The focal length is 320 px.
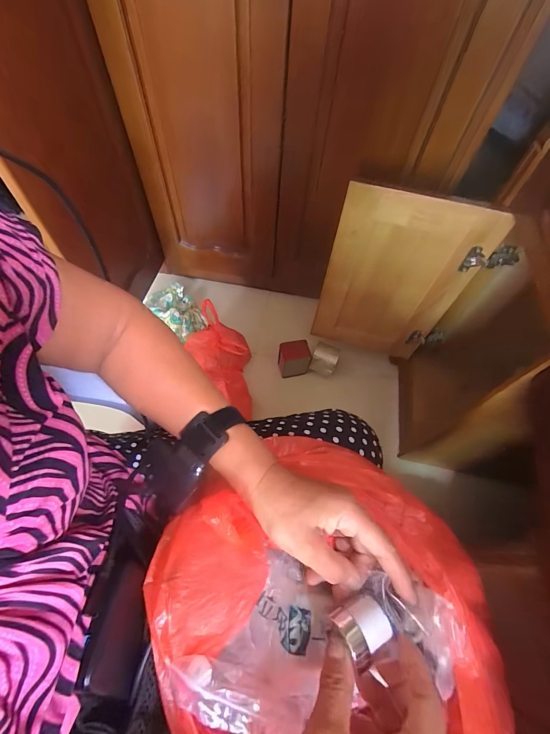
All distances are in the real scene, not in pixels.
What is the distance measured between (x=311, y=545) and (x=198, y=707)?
0.123 metres

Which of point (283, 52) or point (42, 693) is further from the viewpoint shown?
point (283, 52)

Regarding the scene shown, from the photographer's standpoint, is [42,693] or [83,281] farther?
[83,281]

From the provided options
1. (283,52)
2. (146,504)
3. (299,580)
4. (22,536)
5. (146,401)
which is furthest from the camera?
(283,52)

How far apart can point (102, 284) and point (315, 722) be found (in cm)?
35.6

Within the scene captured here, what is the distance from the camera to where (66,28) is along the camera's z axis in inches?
22.46

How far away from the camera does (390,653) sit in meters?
0.239

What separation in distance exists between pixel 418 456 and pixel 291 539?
70.4cm

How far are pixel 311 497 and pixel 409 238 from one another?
2.062 feet

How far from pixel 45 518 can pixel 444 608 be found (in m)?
0.314

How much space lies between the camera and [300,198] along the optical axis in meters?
1.219

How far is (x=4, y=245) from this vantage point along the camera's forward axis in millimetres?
201

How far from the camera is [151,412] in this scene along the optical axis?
1.006 ft

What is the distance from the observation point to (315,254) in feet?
4.251

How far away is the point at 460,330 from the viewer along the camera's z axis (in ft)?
2.910

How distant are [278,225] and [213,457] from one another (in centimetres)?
118.0

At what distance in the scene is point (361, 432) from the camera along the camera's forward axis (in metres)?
0.403

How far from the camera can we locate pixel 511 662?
1.498ft

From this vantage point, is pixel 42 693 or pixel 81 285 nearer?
pixel 42 693

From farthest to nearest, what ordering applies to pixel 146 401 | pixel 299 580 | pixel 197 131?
pixel 197 131, pixel 146 401, pixel 299 580

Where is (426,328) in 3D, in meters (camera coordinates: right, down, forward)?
(0.417, -0.106, 0.874)

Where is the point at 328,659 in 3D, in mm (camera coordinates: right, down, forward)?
(38, 205, 223)

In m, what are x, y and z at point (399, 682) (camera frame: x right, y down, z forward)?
(0.091, 0.231, 0.232)
